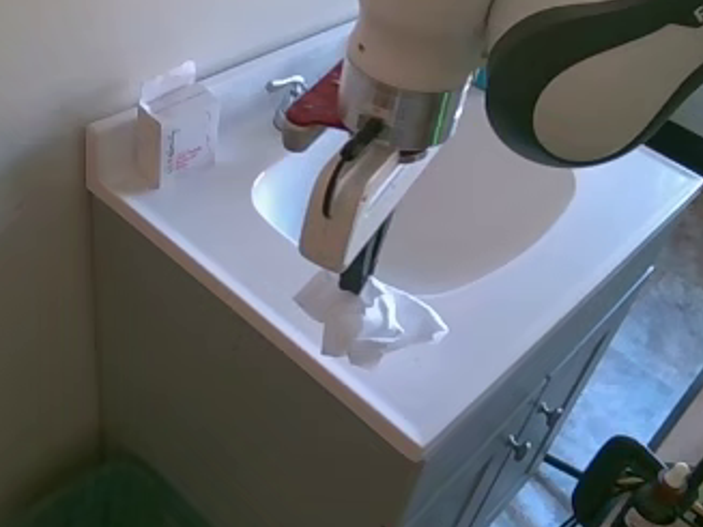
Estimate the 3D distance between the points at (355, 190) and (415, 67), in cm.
8.7
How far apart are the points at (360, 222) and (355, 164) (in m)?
0.043
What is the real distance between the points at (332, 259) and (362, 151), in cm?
7.6
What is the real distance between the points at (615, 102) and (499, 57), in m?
0.069
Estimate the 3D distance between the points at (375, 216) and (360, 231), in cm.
2.7
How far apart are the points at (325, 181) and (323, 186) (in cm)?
0.3
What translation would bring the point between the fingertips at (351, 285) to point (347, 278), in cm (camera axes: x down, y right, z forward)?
-0.6, -0.5, -1.7
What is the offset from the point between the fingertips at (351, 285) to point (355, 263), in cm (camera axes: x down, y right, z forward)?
-1.9, 0.1, -3.7
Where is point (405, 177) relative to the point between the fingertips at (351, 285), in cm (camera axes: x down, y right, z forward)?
-8.6, 3.7, -7.5
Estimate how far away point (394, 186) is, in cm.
63.4
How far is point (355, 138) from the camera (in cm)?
56.0
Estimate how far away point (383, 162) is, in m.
0.578
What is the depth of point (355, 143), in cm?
55.7
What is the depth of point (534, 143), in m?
0.473
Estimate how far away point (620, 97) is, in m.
0.447
